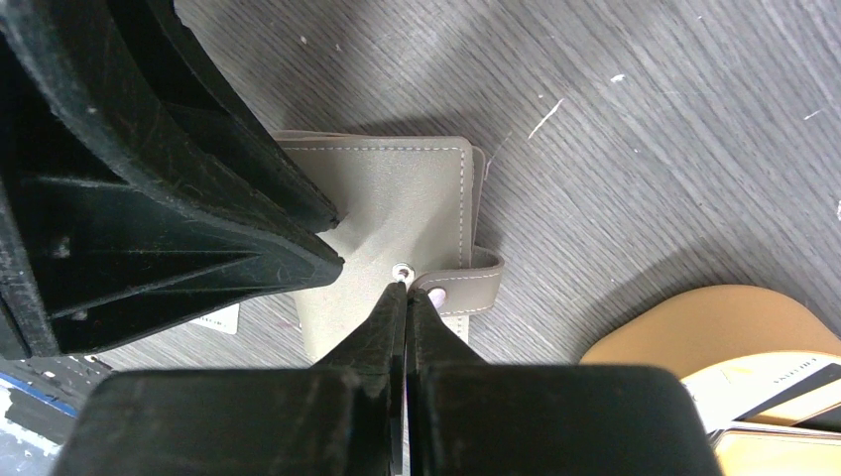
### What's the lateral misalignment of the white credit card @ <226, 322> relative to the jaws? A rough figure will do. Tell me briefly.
For the white credit card @ <226, 322>: 9 centimetres to the left.

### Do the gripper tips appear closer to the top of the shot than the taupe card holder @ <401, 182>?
No.

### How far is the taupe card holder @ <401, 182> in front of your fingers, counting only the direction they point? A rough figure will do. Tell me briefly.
The taupe card holder: 3 centimetres.

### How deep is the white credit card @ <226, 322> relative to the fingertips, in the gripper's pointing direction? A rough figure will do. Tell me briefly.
3 centimetres more.

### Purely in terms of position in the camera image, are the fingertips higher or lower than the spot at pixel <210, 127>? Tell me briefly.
The fingertips are lower in the camera image.

